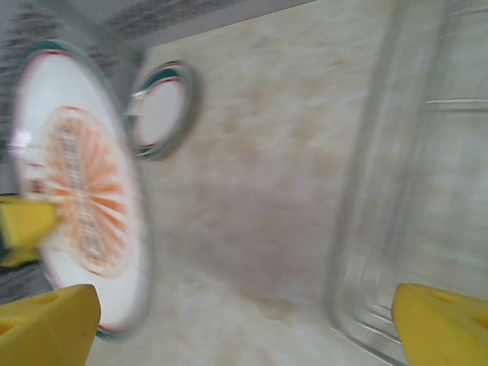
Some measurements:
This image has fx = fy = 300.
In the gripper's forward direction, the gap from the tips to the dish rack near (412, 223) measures one hundred sixty-nine millimetres.
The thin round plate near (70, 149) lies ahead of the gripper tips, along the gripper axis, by one hundred eight millimetres.
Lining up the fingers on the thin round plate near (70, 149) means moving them one hundred eight millimetres left and thirteen millimetres up.
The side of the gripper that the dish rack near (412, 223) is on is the right.
